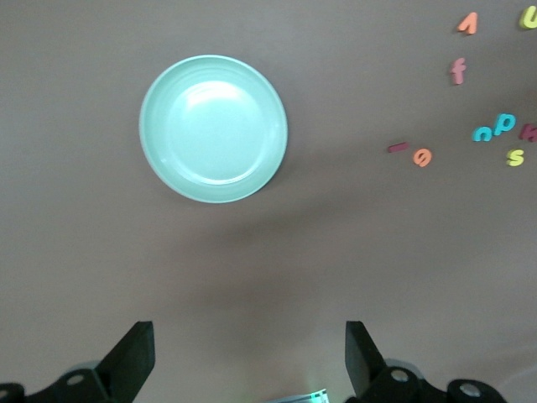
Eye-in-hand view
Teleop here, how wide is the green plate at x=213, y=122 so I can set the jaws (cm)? The green plate at x=213, y=122: about 19.8 cm.
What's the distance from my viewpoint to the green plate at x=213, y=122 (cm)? It's 45.4 cm away.
